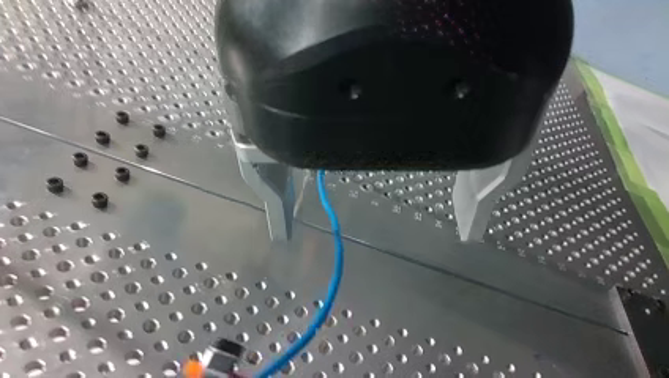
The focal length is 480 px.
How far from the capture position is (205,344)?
27.3 centimetres

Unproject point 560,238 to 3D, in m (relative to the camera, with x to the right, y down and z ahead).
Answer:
(0.216, 0.038, 0.467)

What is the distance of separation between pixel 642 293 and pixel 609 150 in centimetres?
28.3

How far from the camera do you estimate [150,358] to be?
257mm

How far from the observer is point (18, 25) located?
1.424ft

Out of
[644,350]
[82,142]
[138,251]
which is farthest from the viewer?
[644,350]

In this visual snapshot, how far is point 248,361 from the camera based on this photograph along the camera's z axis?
0.274 meters

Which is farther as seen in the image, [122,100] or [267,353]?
[122,100]

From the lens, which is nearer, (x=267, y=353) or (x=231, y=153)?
(x=267, y=353)

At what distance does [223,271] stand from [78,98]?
0.664 feet

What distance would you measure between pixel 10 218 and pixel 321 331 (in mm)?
202

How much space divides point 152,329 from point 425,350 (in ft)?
0.561

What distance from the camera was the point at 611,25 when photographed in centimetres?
103.6

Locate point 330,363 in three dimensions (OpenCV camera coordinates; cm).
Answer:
(-0.5, 9.9, 28.9)

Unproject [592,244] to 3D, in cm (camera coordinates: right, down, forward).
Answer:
(25.1, 4.5, 47.7)

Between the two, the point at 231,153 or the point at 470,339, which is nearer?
the point at 470,339

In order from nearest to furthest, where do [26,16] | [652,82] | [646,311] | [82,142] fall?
1. [82,142]
2. [646,311]
3. [26,16]
4. [652,82]

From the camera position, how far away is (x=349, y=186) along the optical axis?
421mm

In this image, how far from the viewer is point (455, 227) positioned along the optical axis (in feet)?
1.401

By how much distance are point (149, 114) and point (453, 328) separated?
0.976 ft

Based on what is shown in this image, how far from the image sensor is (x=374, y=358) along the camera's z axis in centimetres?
30.1

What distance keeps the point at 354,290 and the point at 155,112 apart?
22.7cm

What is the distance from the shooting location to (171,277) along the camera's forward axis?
0.297m
